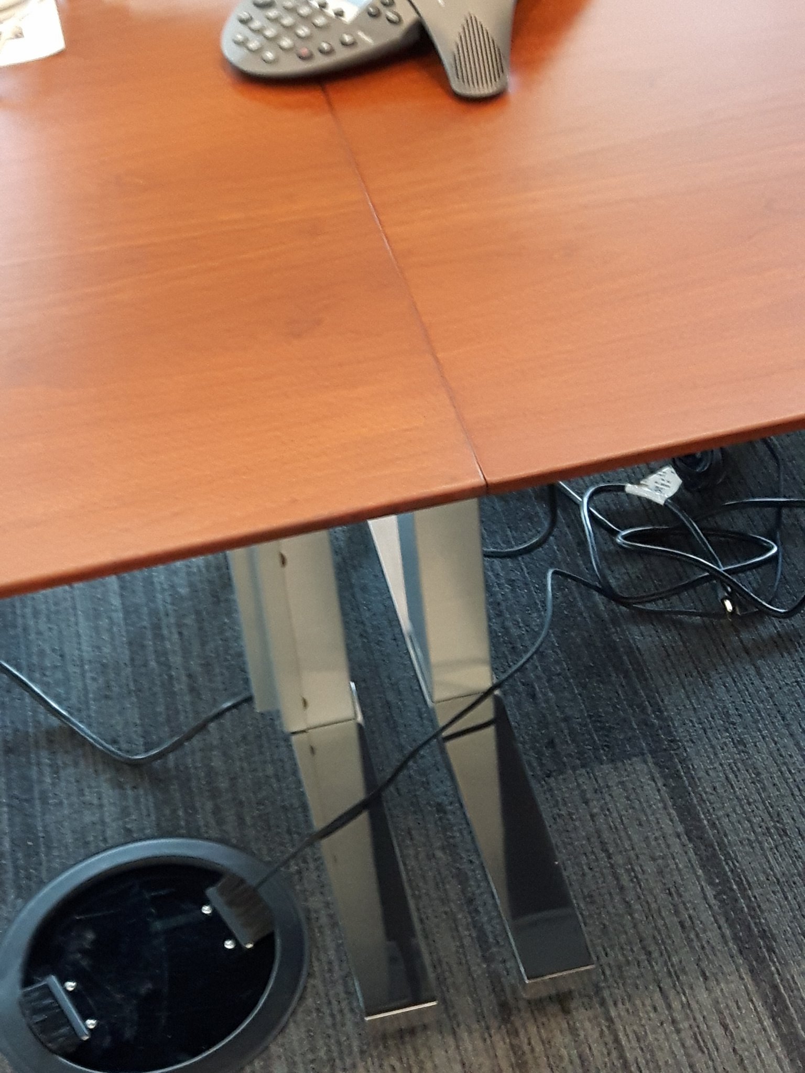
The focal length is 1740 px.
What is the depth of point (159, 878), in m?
1.870
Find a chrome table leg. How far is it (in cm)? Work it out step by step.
Position in the image: (333, 764)
Edges: (269, 545), (406, 1021)
Apparent size = √((406 - 269)² + (1021 - 545)²) = 495 px
Physical size ≈ 51.6 cm
Depth = focal length · physical size / apparent size = 1740 · 51.6 / 495 = 181.4 cm
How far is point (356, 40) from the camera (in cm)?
156.3
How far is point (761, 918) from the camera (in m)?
1.811
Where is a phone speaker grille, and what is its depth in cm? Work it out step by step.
Position in the image: (478, 58)
Edges: (467, 16), (487, 92)
Apparent size = √((487 - 467)² + (92 - 16)²) = 79 px
Physical size ≈ 7.0 cm
Depth = focal length · physical size / apparent size = 1740 · 7.0 / 79 = 154.2 cm
